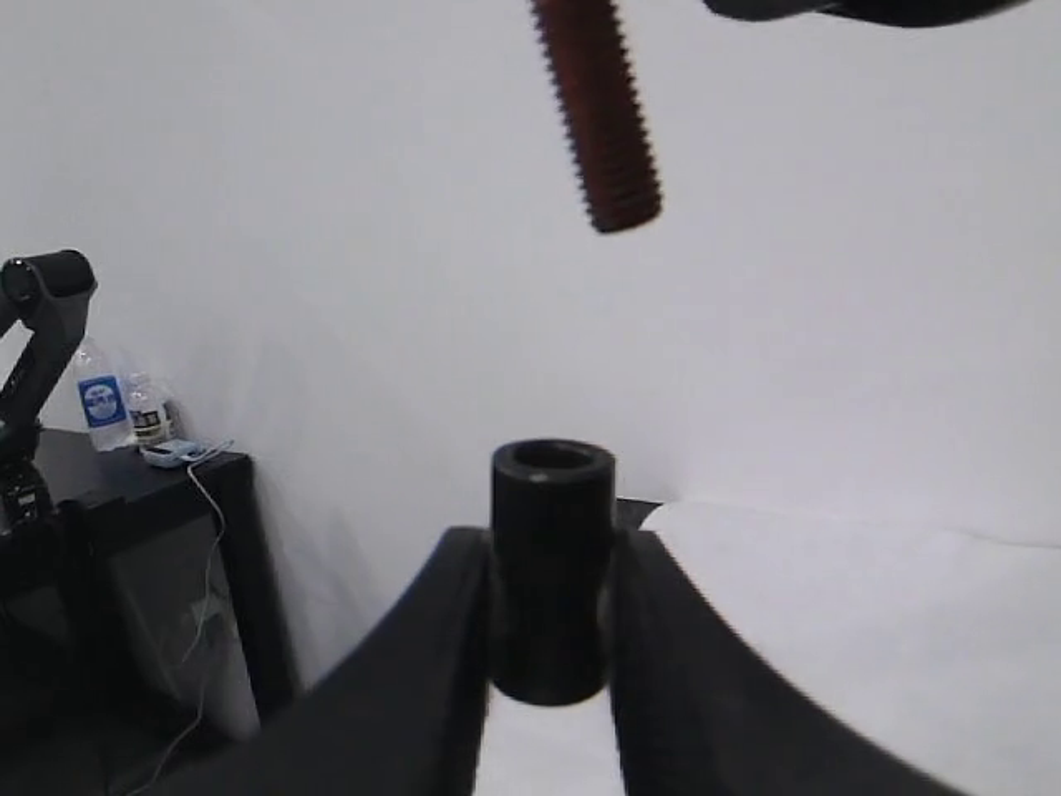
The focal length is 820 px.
What would the sleeve measure tip to tip, in millimeters? Roughly is fine. Answer: 35 mm
Give me the width of the sleeve, please. (in millimeters) Roughly is fine. Answer: 15 mm
Tell me the distance between the camera and the sleeve. (in millimeters) Roughly is fine. Answer: 105 mm
